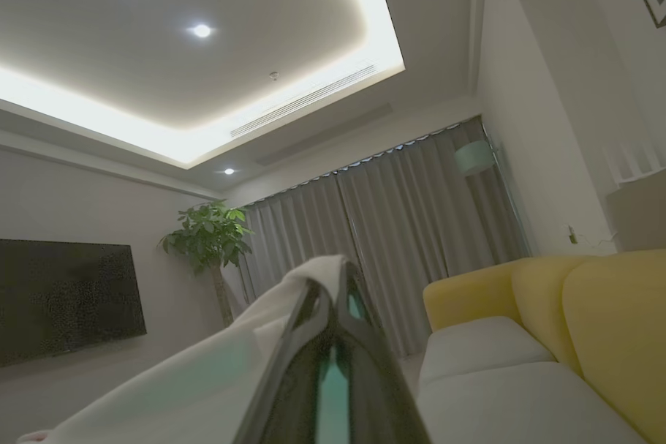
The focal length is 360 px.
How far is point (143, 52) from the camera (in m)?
2.262
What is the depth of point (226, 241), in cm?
338.3
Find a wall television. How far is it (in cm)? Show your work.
Position in the image: (33, 304)
Opposite edges: (28, 241), (43, 358)
Size in pixels = √((43 − 28)² + (358 − 241)²) = 118 px
Real size ≈ 70.3 cm
Distance = focal length × real size ÷ size in pixels = 360 × 70.3 ÷ 118 = 214.5 cm
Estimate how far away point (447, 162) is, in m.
3.519
